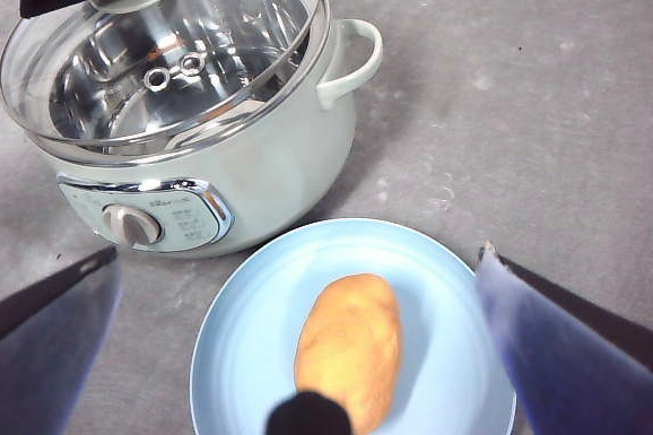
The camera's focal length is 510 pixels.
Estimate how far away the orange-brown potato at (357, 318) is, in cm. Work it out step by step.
Physical span ≈ 7.7 cm
Edge pixels: (337, 403), (368, 273)
Span in pixels = sqrt((368 - 337)^2 + (403 - 273)^2) = 134 px
Distance from the camera = focal length * physical span / span in pixels = 510 * 7.7 / 134 = 29.3 cm
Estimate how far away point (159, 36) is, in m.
0.44
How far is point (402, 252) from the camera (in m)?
0.37
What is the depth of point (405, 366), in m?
0.33
